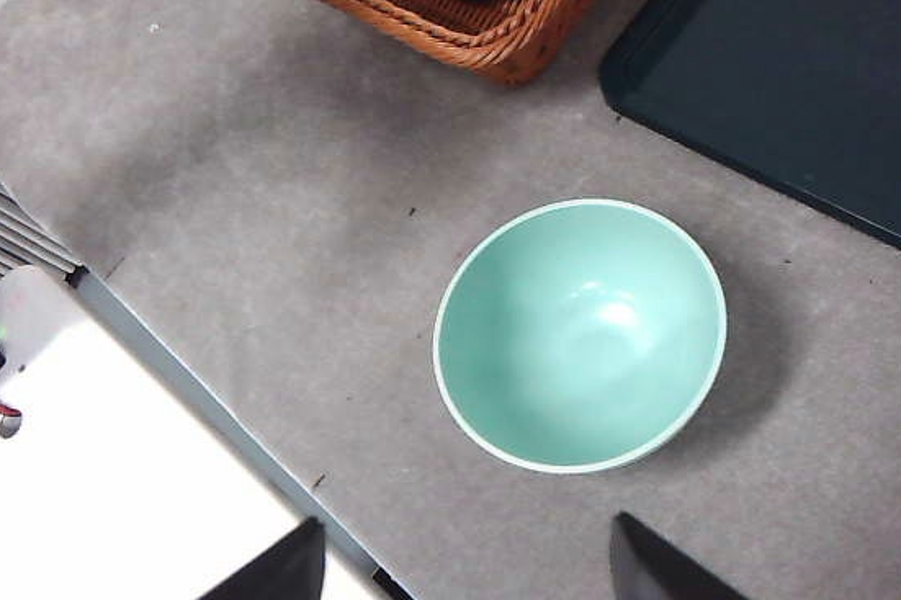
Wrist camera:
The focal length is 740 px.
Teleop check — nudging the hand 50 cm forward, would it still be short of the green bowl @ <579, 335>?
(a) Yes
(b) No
b
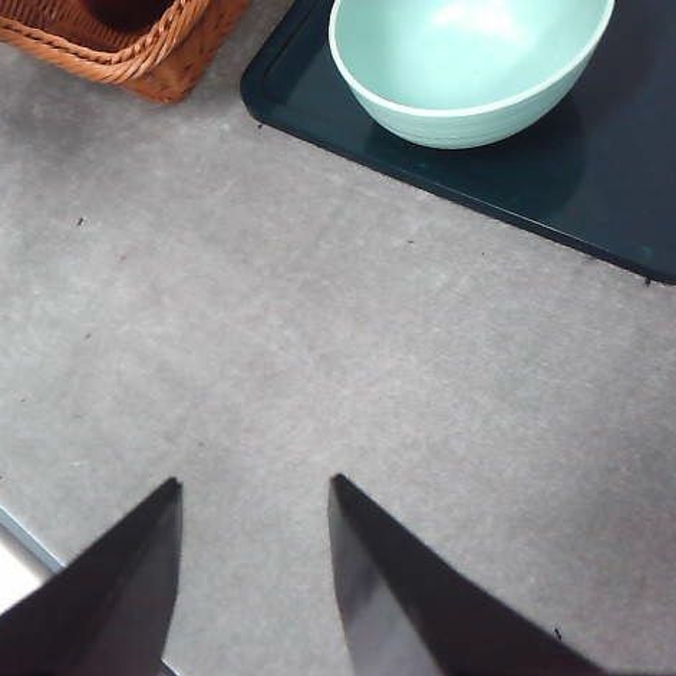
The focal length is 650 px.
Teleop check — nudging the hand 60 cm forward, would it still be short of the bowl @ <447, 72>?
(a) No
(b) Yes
a
